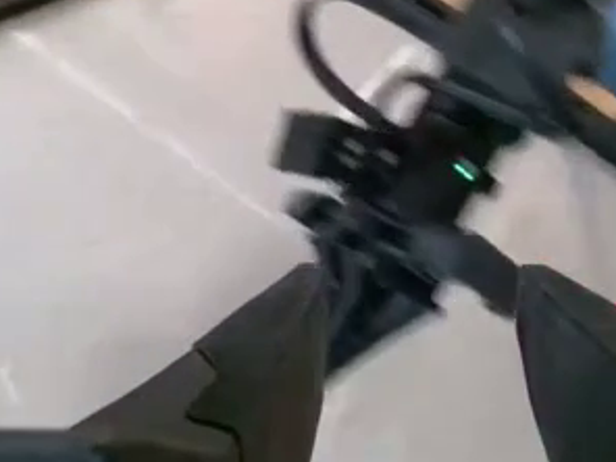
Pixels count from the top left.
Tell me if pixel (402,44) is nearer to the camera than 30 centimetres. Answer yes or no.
No
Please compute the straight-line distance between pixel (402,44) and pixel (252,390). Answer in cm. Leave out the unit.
76.0
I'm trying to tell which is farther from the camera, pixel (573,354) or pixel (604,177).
pixel (604,177)
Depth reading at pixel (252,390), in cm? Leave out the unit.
6.7
